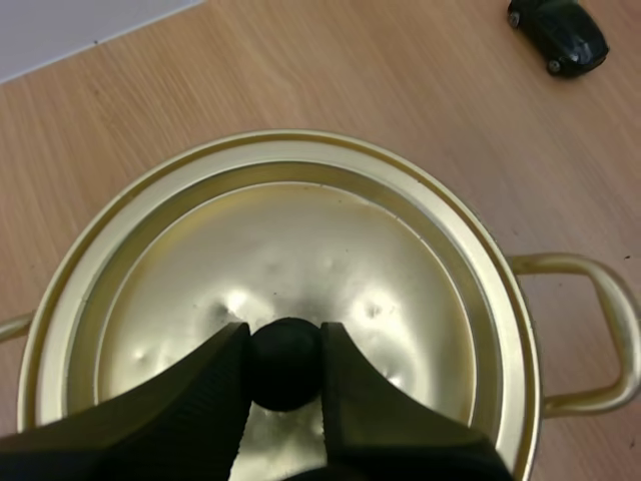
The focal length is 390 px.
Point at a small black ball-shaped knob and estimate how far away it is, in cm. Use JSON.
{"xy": [285, 368], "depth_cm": 11.4}
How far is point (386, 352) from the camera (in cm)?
13.8
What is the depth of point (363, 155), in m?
0.149
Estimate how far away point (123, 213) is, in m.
0.141
